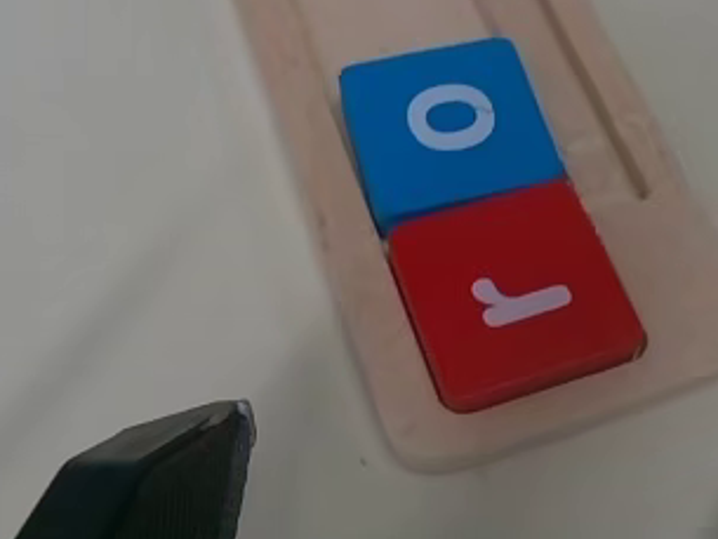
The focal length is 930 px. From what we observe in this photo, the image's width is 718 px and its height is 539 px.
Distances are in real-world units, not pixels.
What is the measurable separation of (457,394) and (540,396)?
0.017 meters

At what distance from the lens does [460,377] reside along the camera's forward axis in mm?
139

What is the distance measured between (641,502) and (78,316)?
3.98 inches

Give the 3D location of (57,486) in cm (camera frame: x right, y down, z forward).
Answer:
(-2.4, 1.8, 7.7)

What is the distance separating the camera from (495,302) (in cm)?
14.4

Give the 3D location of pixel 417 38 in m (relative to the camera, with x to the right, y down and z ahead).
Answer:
(0.012, -0.046, 0.190)

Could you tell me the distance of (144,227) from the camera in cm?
17.8

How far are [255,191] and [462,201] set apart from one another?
45 mm

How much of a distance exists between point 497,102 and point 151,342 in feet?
0.240

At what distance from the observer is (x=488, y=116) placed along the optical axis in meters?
0.163

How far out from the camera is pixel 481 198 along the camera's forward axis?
6.08 inches

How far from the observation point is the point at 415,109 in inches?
6.50

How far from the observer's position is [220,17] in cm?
20.7

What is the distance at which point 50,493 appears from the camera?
0.250 feet

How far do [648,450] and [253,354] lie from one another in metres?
0.068

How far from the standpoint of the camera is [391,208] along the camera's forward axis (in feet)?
0.507

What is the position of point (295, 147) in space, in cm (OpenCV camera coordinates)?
(-1.1, -2.2, 17.6)

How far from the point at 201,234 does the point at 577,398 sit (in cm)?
7.5
